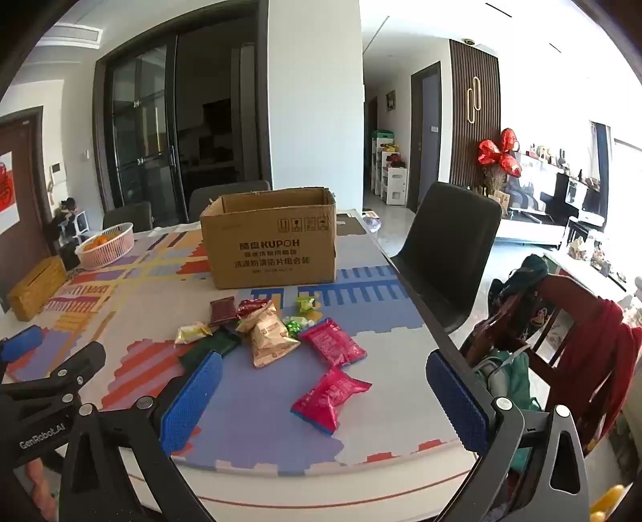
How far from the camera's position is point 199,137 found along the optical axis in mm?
2732

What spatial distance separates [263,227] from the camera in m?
0.39

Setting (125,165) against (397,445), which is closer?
(397,445)

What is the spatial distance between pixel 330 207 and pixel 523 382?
52.1 cm

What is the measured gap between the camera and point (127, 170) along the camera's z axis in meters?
1.43

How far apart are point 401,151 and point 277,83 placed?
289.9cm

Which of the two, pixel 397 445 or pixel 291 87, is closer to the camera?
pixel 397 445

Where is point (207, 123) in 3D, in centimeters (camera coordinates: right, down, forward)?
(-160.6, -209.5, 262.9)

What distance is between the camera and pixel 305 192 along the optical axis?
0.51 meters

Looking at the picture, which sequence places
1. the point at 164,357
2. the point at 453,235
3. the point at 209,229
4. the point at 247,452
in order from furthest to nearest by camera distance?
the point at 453,235 > the point at 209,229 > the point at 164,357 > the point at 247,452

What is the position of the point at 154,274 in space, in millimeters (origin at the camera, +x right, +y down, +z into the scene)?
(-427, -6, 515)

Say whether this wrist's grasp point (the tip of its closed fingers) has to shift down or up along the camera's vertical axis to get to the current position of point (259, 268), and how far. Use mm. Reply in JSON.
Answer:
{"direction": "up", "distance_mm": 51}

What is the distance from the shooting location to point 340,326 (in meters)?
0.36

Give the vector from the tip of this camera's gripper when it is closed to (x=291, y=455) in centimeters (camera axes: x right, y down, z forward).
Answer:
(-3.3, 13.8, 6.4)

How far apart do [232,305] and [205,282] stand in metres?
0.13

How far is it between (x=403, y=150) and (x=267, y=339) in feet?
13.07

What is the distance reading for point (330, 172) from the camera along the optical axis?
1525 mm

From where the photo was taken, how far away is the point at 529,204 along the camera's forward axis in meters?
2.52

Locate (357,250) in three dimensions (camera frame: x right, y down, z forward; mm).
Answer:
(79, -62, 586)

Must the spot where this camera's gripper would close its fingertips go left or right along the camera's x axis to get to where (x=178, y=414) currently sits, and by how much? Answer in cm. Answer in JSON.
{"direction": "left", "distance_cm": 5.0}

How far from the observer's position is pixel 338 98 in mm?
1262

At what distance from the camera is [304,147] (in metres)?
1.42

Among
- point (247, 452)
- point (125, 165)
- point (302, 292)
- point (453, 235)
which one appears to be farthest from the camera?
point (125, 165)

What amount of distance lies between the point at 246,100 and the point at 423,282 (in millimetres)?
1611

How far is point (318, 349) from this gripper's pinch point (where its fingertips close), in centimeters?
18.8

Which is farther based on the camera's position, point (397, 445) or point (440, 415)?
point (440, 415)

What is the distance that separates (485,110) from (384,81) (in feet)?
8.43
